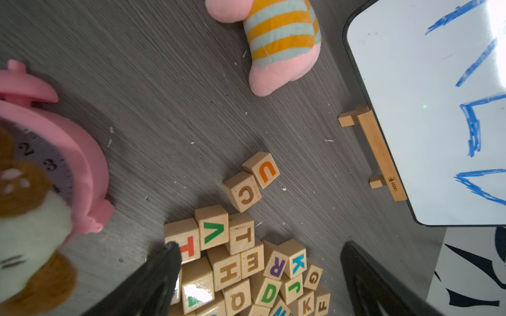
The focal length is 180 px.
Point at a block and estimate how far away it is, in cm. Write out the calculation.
Pixel: (211, 217)
Opposite edges: (199, 229), (228, 224)
Apparent size = √((228 - 199)² + (229 - 224)²) = 29 px
Physical size ≈ 2.8 cm
Distance from the camera = focal length · physical size / apparent size = 180 · 2.8 / 29 = 17.4 cm
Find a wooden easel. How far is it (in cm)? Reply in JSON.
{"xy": [361, 116], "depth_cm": 26.3}
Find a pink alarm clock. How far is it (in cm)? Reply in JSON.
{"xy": [55, 144], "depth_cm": 11.2}
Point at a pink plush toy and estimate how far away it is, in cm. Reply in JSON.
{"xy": [282, 29], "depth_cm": 16.1}
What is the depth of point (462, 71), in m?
0.209
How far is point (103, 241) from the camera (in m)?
0.155
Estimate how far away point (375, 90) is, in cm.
25.6
